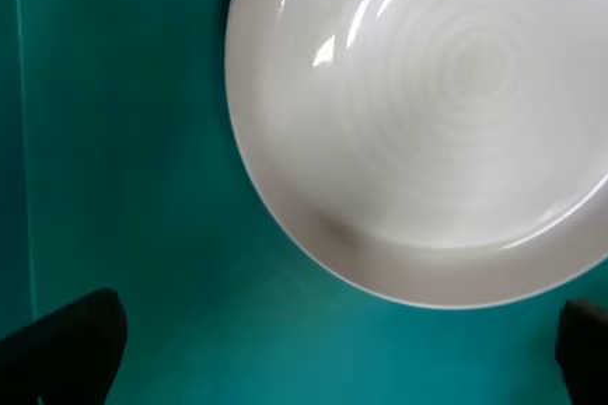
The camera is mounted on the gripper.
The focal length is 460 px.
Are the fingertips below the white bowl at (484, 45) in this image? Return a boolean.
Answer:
true
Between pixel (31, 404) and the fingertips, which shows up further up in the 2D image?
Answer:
the fingertips
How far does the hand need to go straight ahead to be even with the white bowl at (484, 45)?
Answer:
approximately 10.4 centimeters
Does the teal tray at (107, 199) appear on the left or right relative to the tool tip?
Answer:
left
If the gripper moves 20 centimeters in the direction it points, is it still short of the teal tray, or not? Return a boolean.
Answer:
false
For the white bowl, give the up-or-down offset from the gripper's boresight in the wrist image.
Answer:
3.3 centimeters up
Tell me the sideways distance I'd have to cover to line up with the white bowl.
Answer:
5.4 centimeters right
